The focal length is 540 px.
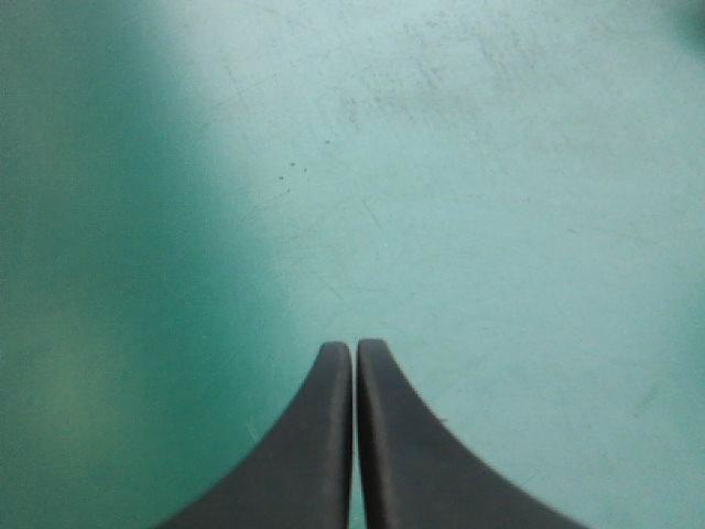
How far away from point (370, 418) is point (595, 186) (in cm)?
28.9

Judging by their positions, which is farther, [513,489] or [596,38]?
[596,38]

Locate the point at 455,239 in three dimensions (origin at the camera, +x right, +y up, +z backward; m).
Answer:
(0.063, -0.001, -0.317)

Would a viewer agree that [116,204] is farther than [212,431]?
Yes

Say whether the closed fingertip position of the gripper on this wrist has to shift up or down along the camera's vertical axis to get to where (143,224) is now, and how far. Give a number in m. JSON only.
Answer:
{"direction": "up", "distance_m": 0.040}

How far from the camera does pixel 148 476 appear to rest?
25.6 centimetres

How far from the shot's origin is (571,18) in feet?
1.394

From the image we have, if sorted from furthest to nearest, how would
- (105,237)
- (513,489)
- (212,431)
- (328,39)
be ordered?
(328,39), (105,237), (212,431), (513,489)

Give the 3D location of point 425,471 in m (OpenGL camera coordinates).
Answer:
(0.010, -0.030, -0.070)

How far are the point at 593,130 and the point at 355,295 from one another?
19.4 cm

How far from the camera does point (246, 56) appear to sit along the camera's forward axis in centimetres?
43.2

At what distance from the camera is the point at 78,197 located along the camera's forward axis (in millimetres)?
360

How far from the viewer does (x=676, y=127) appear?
0.352 m

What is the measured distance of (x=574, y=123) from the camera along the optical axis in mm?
361

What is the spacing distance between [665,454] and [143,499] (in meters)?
0.234

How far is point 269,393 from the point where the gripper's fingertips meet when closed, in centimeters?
16.5

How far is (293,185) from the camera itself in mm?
351

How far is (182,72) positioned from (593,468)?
378 millimetres

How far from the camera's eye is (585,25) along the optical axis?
41.8 centimetres

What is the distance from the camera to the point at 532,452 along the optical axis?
24.8 centimetres

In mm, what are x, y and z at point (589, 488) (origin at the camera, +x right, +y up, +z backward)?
(105, -109, -238)

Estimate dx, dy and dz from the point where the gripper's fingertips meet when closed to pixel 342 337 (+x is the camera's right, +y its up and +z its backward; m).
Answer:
(-0.005, -0.022, -0.167)

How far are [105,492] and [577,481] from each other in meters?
0.212

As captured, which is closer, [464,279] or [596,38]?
[464,279]

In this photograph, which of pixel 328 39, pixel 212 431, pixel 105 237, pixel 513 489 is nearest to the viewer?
pixel 513 489

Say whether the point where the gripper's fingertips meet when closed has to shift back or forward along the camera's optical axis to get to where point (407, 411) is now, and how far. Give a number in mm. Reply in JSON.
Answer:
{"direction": "back", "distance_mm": 34}

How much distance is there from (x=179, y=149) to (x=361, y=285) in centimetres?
17.0
